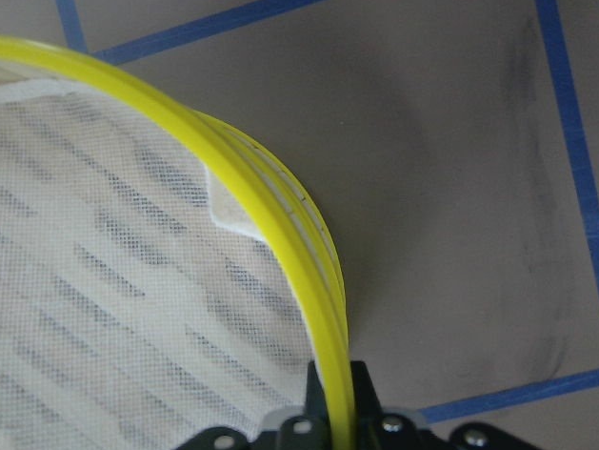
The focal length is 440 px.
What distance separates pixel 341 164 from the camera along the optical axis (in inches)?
9.20

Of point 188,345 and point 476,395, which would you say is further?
point 476,395

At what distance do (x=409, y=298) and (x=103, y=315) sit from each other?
153mm

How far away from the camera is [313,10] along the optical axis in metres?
0.226

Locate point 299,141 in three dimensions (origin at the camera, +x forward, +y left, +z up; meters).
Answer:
(0.234, 0.000, 0.044)

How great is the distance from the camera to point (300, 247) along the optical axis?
0.107 metres

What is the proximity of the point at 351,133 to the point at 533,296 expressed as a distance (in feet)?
0.427

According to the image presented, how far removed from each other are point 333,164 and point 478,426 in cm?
15.4

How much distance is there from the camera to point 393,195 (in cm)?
23.3

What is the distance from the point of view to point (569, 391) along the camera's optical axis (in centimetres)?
23.8

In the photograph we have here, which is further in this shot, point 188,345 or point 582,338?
point 582,338

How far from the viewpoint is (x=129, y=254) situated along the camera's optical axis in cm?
16.0

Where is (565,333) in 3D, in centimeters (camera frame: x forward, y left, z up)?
(23.4, -14.3, -5.8)

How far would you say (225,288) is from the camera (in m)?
0.158

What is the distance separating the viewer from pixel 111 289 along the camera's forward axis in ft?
0.527

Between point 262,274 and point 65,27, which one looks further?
point 65,27

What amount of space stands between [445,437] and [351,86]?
0.656ft

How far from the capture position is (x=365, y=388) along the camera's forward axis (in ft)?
0.443

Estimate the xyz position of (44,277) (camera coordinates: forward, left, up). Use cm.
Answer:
(16.0, 9.2, -1.9)

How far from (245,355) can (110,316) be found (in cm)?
5.1

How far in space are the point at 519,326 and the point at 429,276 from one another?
0.182ft
